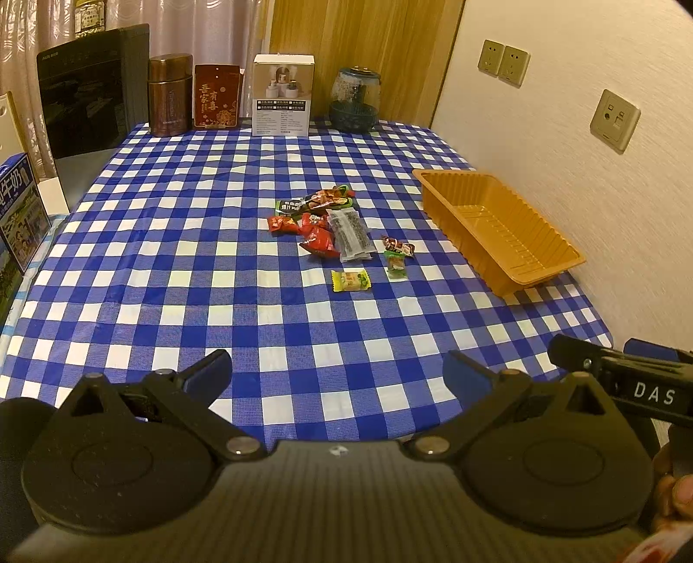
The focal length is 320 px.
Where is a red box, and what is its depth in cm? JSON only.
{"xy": [216, 96], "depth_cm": 62.2}
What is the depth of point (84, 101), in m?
0.626
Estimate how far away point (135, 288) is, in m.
0.332
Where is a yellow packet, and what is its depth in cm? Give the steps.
Position in the image: (351, 280)
Edges: (332, 282), (370, 278)
Span in the image = sqrt((370 - 332)**2 + (282 - 278)**2) = 38 px
Actual span ~ 4.7 cm
Distance from the camera = focal length * actual span / span in the image = 320 * 4.7 / 38 = 39.6 cm
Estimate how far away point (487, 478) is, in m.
0.046
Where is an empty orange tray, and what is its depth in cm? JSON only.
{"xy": [497, 225], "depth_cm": 55.5}
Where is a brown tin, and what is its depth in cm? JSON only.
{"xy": [169, 95], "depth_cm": 57.5}
